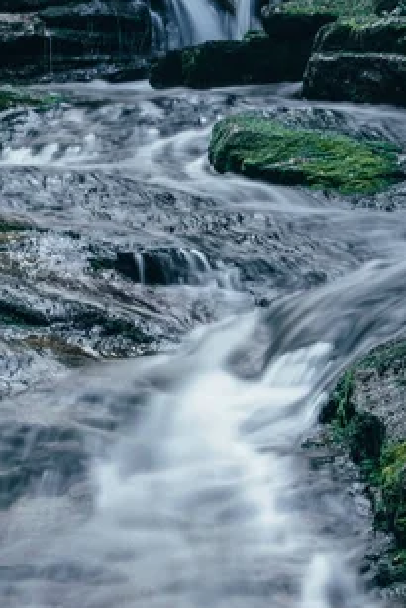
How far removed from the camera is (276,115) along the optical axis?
9074 millimetres

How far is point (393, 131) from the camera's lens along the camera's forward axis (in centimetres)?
893

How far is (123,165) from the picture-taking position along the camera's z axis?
9.18m

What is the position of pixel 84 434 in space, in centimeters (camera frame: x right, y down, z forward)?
(-49, 54, 454)

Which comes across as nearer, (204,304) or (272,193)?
(204,304)

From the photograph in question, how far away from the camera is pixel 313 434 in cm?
450

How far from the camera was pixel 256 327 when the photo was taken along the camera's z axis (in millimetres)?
5826

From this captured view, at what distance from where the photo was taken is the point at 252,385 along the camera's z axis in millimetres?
5235

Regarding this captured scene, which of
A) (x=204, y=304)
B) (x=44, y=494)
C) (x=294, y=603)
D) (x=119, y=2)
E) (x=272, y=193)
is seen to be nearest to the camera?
(x=294, y=603)

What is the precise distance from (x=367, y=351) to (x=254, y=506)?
1315 millimetres

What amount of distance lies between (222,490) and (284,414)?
0.73 meters

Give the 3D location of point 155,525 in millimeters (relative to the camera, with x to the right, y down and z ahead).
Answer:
(-170, 790, 3911)

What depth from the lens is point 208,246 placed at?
663cm

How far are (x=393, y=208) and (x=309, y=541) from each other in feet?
13.8

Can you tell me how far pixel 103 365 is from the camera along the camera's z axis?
5.25 metres

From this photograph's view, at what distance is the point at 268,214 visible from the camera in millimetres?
7337

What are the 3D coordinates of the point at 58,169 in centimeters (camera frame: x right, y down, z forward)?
(-108, -101, 810)

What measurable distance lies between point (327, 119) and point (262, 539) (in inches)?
228

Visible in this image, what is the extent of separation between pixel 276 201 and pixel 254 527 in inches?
163

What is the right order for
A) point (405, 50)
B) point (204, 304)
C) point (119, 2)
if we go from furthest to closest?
point (119, 2)
point (405, 50)
point (204, 304)

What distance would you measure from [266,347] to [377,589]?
245 centimetres

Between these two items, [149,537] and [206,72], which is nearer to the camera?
[149,537]

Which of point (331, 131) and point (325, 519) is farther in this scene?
point (331, 131)
